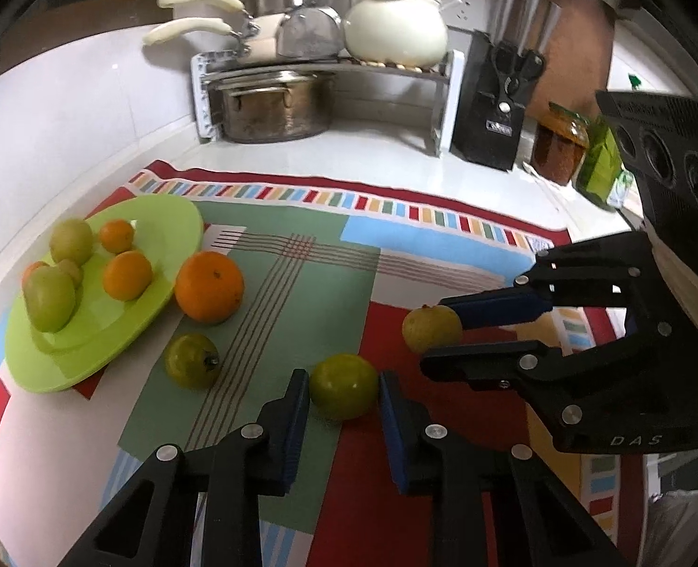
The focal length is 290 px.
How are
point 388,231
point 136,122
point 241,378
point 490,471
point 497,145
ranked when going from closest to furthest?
point 490,471 → point 241,378 → point 388,231 → point 136,122 → point 497,145

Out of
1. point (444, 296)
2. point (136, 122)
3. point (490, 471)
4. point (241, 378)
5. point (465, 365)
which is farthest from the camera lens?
point (136, 122)

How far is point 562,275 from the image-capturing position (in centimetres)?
11.0

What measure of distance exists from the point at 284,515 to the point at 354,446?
0.046m

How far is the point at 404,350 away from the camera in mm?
154

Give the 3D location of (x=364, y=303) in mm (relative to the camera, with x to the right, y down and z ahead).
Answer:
(10, 12, 176)

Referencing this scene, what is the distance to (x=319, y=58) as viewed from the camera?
1.029ft

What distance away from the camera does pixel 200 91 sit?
34.2 centimetres

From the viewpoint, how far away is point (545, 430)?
0.117 metres

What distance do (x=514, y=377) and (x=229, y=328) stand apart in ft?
0.483

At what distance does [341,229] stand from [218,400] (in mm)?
159

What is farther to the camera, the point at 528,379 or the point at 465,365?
the point at 465,365

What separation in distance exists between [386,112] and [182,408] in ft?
1.993

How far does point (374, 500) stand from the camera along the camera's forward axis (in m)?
0.097

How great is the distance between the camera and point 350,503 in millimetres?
96

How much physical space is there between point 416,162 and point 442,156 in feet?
0.231

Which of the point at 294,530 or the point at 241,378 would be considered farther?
the point at 241,378

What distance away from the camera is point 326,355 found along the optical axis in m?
0.149

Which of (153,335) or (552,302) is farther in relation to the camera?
(153,335)

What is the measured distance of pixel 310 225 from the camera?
23.4 centimetres

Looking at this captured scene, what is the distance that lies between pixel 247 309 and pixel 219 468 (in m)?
0.119

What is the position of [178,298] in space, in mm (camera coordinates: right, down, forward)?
(-93, 7, 137)

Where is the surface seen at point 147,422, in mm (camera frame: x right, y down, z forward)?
(-106, 70, 110)
